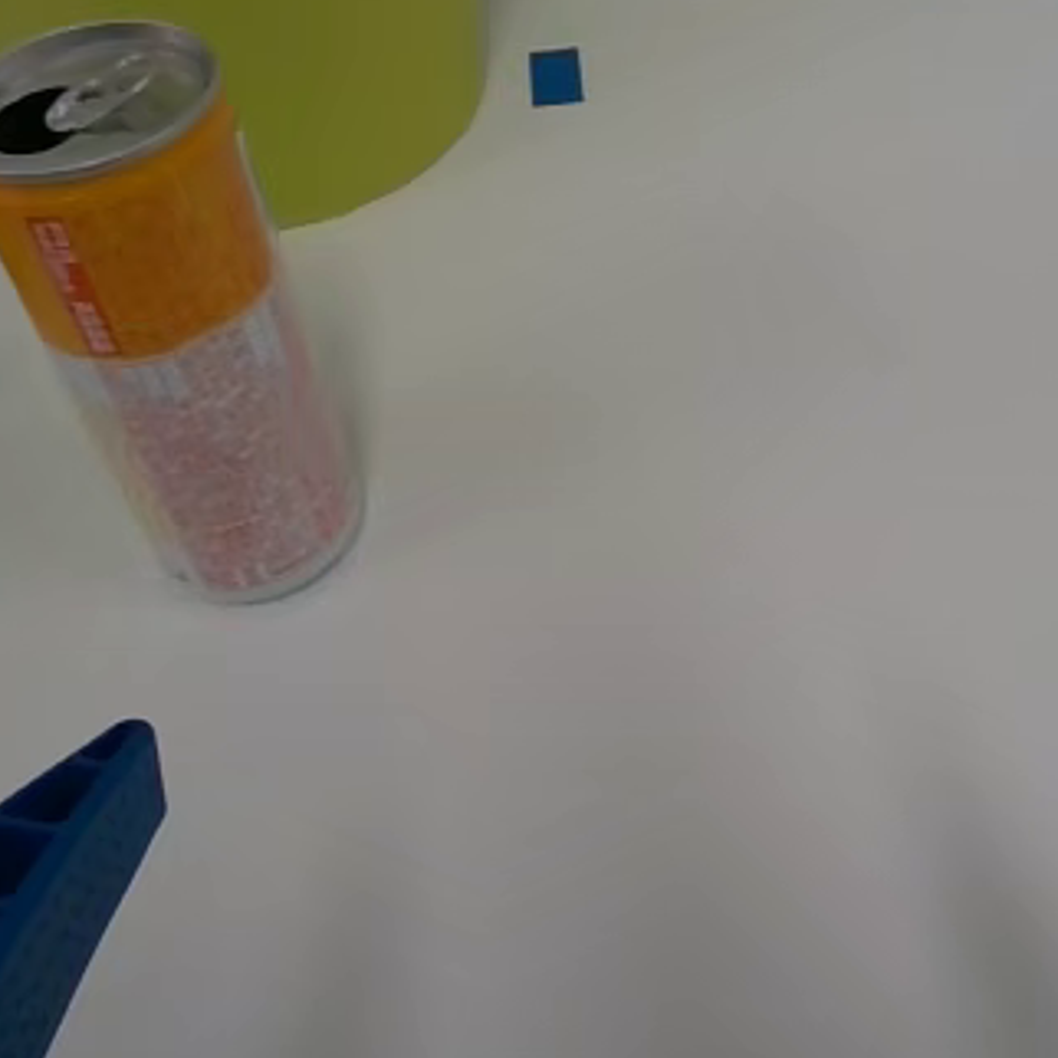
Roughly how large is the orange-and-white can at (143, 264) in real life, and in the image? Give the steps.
True span ≈ 13.7 cm
Edges: (51, 34), (275, 595)
Span in pixels = √((275 − 51)² + (595 − 34)²) = 604 px
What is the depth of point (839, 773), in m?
0.278
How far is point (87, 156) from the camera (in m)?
0.226
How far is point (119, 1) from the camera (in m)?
0.357
